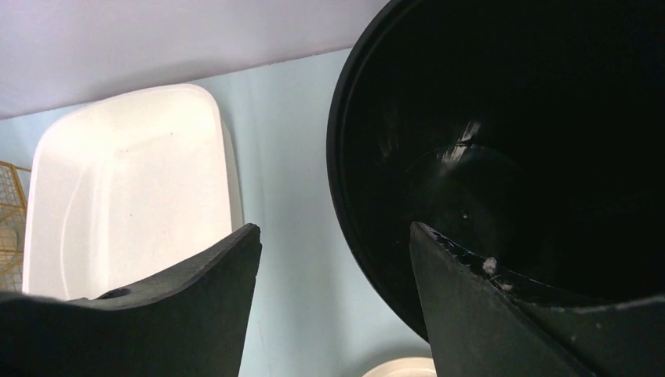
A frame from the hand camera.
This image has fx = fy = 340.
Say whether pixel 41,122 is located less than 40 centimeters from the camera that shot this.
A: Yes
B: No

B: No

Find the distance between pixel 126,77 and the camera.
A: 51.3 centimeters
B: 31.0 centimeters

A: 51.3 centimeters

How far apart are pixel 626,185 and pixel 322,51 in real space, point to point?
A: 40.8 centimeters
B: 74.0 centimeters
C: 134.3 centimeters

A: 40.8 centimeters

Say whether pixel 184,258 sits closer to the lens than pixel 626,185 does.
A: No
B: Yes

A: No

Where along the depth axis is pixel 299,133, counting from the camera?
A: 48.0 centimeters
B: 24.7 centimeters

A: 48.0 centimeters

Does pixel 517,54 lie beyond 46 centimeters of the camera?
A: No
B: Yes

A: No

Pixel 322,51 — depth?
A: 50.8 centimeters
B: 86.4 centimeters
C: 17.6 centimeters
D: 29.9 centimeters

A: 50.8 centimeters

